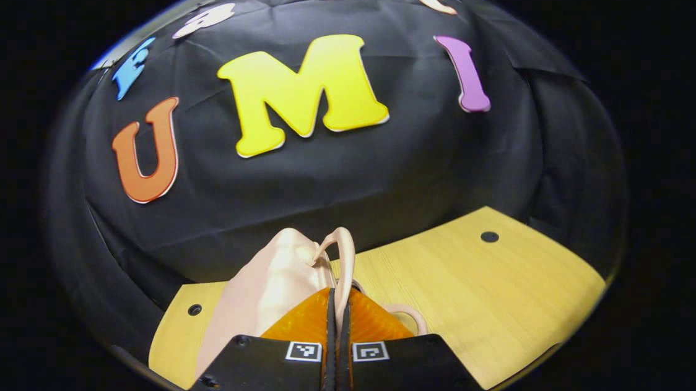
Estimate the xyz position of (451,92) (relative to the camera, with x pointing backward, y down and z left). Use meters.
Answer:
(-0.382, -0.299, -0.261)

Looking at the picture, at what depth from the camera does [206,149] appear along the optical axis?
0.332m

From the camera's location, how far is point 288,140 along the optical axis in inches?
14.41

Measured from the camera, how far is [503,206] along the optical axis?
0.499 meters

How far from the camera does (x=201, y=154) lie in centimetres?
33.2

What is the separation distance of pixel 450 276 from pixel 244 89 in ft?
1.991

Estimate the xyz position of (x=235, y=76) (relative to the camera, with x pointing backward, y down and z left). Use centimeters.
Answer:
(-30.2, -30.4, 24.2)

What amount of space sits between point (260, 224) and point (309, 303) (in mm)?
326

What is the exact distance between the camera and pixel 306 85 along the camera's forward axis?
34.0 centimetres

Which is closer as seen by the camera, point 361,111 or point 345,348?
point 345,348

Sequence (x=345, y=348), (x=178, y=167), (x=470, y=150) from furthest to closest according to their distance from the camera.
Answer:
(x=470, y=150)
(x=178, y=167)
(x=345, y=348)

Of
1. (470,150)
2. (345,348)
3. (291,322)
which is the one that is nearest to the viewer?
(345,348)

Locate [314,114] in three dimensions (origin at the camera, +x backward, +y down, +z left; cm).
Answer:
(-36.0, -18.5, 6.6)

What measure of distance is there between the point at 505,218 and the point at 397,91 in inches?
19.45

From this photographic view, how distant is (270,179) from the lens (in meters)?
0.375

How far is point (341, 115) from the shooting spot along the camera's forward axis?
0.369 metres

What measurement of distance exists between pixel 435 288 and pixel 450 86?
52.7cm

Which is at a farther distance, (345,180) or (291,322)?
(345,180)

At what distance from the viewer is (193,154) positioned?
0.327m

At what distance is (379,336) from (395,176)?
1.241 feet

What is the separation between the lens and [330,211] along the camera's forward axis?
412mm

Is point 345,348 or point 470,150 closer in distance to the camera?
point 345,348

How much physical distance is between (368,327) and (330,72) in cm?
45.9
